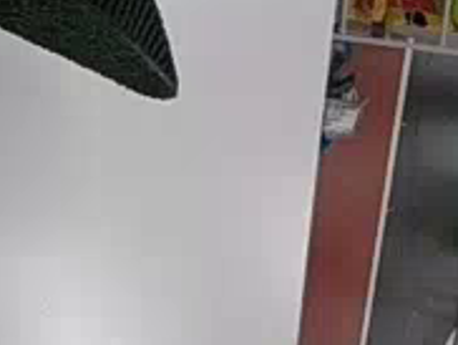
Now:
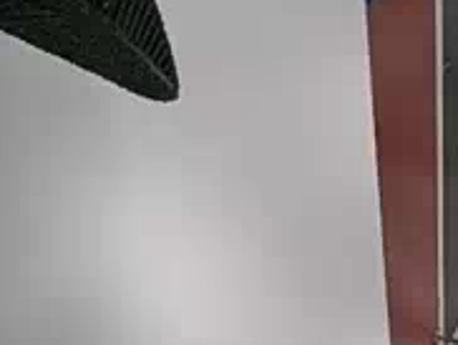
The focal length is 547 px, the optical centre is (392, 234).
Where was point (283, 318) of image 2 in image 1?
out of view
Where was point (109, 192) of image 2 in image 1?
out of view
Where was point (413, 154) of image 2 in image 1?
[345, 287]
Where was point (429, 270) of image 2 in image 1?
out of view
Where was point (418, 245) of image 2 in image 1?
out of view
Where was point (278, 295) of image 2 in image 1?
out of view
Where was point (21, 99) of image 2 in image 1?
out of view
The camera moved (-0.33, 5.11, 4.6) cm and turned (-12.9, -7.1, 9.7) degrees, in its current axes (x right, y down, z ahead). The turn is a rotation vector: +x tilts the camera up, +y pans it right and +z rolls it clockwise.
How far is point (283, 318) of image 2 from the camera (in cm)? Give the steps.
In image 1: out of view, so can't triangulate
Depth ≈ 44.5 cm
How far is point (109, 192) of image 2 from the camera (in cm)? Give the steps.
In image 1: out of view, so can't triangulate
Depth ≈ 27.5 cm
